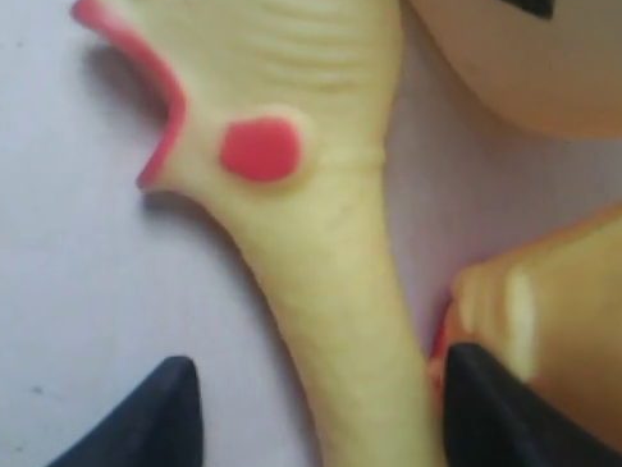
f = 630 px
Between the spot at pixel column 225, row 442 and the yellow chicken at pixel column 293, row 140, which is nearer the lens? The yellow chicken at pixel column 293, row 140
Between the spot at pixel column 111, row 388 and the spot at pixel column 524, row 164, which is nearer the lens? The spot at pixel column 111, row 388
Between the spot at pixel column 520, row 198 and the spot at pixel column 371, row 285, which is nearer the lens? The spot at pixel column 371, row 285
